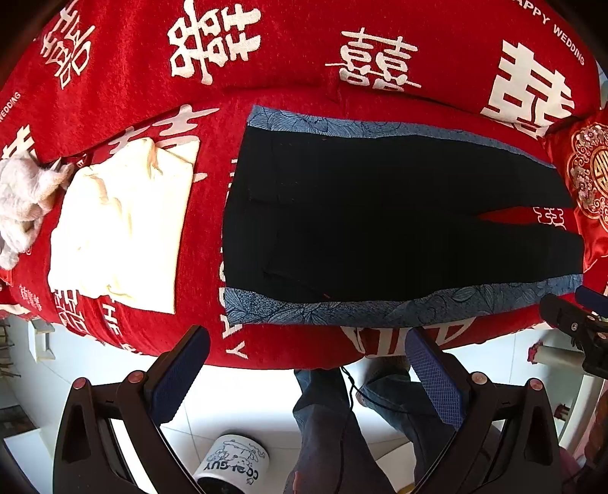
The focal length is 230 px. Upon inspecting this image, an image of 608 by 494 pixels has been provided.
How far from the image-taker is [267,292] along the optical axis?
0.901ft

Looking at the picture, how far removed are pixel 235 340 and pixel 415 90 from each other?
0.551m

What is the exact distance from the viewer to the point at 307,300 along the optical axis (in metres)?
0.273

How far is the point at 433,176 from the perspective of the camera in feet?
1.058

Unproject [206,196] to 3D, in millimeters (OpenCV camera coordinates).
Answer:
(-153, -95, 332)

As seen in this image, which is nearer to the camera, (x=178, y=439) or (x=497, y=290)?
(x=497, y=290)

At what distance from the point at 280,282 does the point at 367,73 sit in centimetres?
40.5

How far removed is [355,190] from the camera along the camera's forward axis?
0.321 metres

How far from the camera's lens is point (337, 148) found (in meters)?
0.348

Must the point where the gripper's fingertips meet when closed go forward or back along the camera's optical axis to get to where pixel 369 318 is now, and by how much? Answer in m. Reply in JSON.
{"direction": "forward", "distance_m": 0.146}

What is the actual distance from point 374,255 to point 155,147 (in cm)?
44.8

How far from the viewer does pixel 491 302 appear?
27.8 cm

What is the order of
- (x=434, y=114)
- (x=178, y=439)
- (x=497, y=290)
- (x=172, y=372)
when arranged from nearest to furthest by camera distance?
(x=172, y=372), (x=497, y=290), (x=434, y=114), (x=178, y=439)

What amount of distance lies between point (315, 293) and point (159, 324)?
25.6 centimetres

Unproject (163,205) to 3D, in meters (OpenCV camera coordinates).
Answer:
(-0.231, -0.086, 0.326)

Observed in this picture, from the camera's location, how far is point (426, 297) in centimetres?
28.1

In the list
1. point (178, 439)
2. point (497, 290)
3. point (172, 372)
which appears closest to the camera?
point (172, 372)

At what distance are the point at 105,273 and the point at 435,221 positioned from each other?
55.2 cm

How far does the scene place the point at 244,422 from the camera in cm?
69.4

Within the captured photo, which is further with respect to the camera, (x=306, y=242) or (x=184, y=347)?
(x=306, y=242)

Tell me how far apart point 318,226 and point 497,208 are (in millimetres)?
324

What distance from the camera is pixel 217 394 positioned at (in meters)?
0.712

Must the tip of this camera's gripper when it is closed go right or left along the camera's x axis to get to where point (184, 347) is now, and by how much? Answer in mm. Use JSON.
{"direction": "left", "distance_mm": 52}

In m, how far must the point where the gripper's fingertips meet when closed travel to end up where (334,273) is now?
0.154

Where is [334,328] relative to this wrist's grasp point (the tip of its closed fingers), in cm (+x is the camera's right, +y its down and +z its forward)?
(4.0, 6.1, 18.1)

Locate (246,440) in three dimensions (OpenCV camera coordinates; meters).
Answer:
(-0.210, 0.653, 0.638)

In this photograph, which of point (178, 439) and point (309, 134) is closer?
point (309, 134)
